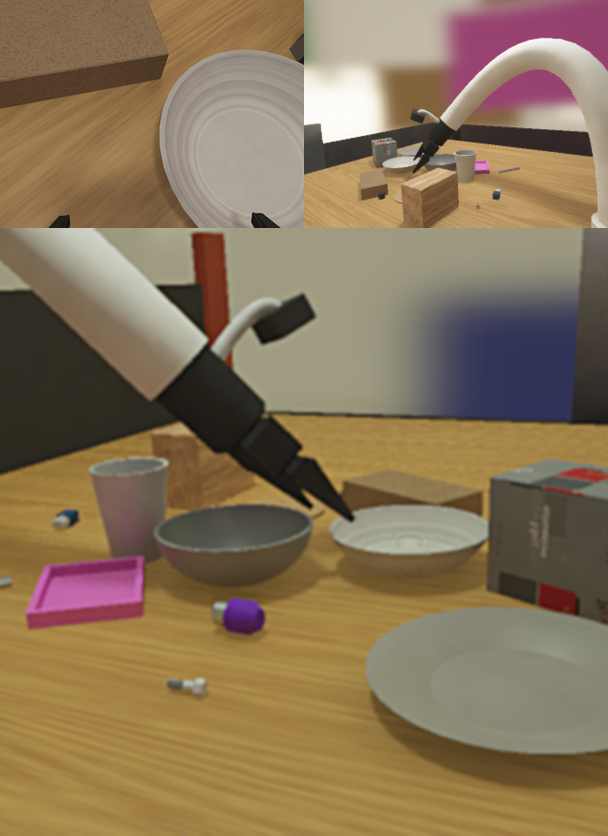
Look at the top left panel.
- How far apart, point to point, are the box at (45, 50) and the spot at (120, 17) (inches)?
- 2.1 inches
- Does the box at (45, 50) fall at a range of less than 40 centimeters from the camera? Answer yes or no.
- Yes.
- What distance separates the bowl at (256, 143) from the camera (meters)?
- It's about 0.211 meters away.
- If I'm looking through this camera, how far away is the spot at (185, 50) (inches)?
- Somewhere near 9.5 inches.
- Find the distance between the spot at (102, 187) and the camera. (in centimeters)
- I'd estimate 18.6 centimeters.
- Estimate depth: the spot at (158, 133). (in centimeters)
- Looks like 20.7 centimeters.
